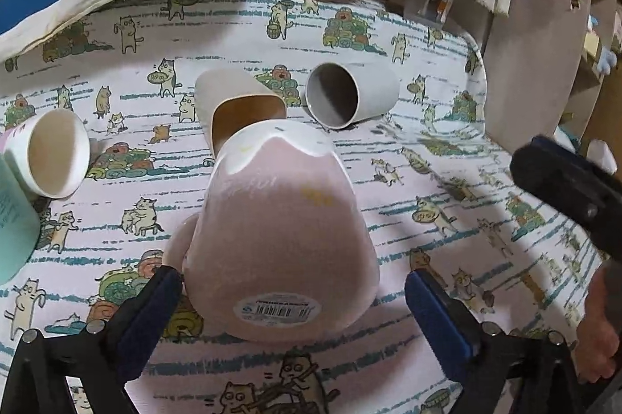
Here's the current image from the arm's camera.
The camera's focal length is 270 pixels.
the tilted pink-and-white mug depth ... 9.4 cm.
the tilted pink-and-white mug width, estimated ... 7.6 cm.
